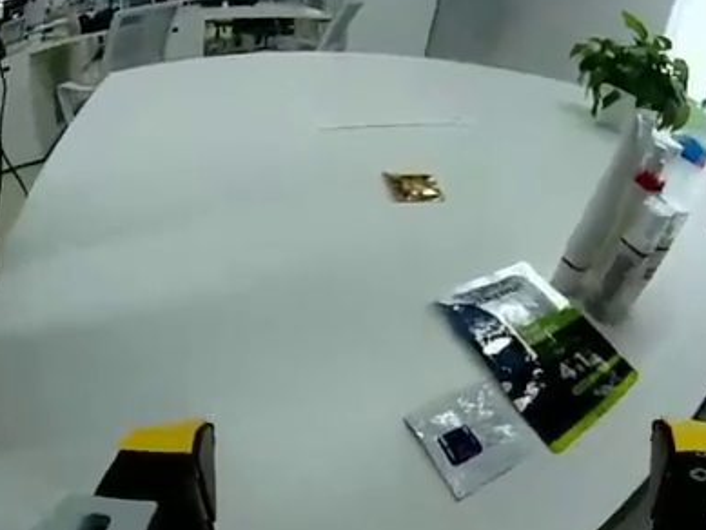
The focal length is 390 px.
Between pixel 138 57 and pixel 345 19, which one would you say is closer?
pixel 138 57

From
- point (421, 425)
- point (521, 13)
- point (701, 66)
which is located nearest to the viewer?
point (421, 425)

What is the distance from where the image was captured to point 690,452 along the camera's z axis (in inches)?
2.24

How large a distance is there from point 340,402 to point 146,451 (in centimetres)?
16.3

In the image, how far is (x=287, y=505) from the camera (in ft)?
0.602

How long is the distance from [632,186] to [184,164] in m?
0.496

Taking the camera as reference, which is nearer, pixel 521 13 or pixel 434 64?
pixel 434 64

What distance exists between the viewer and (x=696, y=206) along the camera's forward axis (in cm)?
56.2

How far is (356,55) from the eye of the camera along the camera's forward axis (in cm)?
102.3

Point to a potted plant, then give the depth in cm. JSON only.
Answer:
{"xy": [637, 78], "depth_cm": 70.2}

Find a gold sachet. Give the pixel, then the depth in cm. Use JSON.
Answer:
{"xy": [412, 187], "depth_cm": 44.7}

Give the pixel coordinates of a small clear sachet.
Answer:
(467,440)

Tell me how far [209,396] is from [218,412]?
1.4 cm

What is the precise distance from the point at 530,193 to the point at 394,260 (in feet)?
0.845

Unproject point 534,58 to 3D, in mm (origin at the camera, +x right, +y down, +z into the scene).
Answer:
(1403, -1692, 2532)

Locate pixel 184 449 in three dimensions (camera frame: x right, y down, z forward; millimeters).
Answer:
(-49, 50, 90)

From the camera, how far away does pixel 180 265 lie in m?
0.315

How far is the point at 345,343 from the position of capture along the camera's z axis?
0.892 ft

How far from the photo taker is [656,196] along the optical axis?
0.837 ft

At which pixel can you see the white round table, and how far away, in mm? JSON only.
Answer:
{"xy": [207, 253], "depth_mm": 330}

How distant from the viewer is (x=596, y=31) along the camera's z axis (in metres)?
1.976
